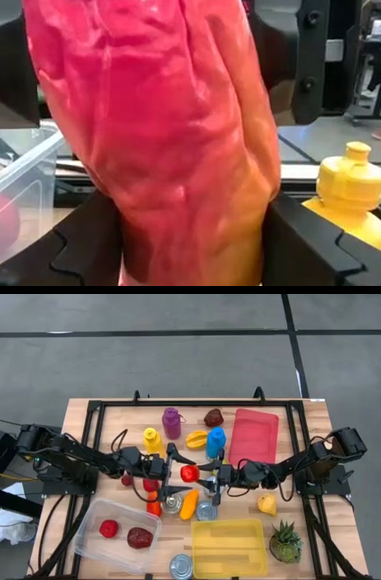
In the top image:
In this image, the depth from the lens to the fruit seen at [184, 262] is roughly 87 mm.
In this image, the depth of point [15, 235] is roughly 350 mm.
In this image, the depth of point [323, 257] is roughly 69 mm.
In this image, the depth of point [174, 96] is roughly 78 mm.
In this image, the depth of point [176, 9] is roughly 77 mm.
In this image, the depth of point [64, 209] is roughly 535 mm.
